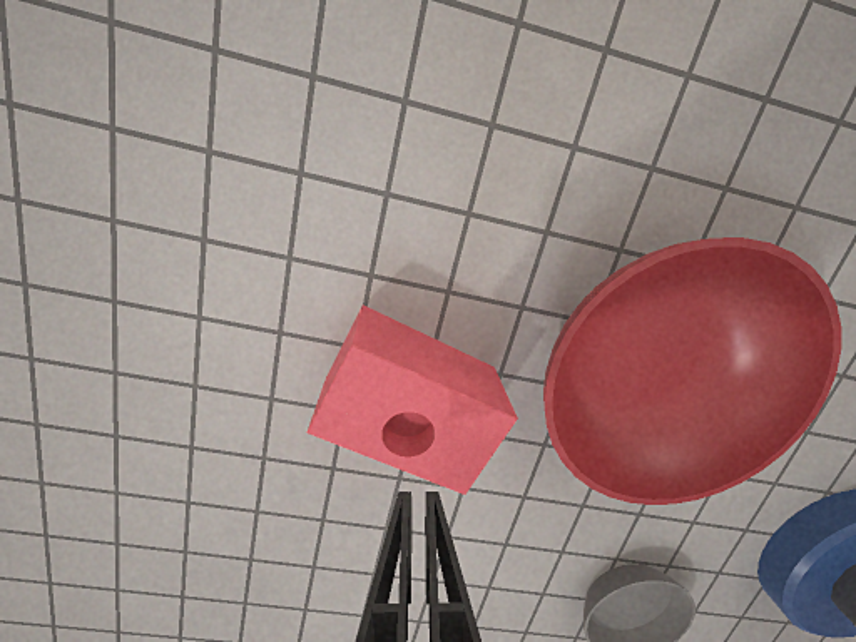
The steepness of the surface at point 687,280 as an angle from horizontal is 32°.
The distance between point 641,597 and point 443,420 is 19.2 cm.
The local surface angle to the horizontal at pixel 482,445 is 0°.
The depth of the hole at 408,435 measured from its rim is 1.2 cm.
